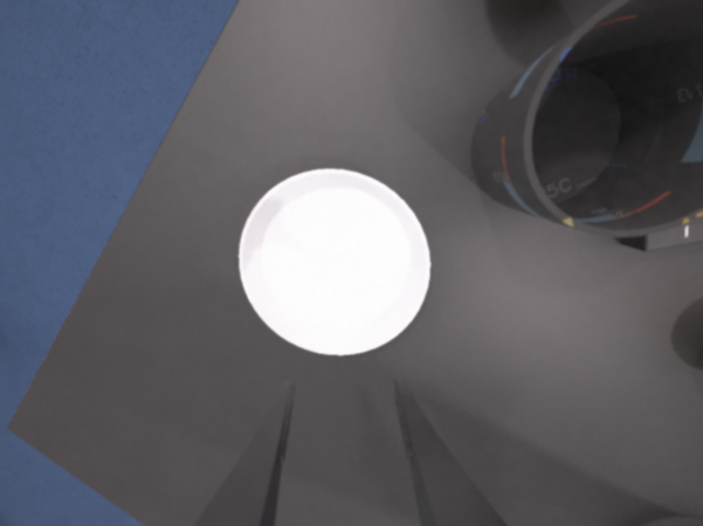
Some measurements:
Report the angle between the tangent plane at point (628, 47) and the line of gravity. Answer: 1 deg.
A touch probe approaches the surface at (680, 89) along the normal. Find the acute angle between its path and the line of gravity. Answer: 89 deg.
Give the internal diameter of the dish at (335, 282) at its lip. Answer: 13.0 centimeters.
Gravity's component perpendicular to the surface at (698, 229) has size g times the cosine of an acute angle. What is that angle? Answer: 0 deg.
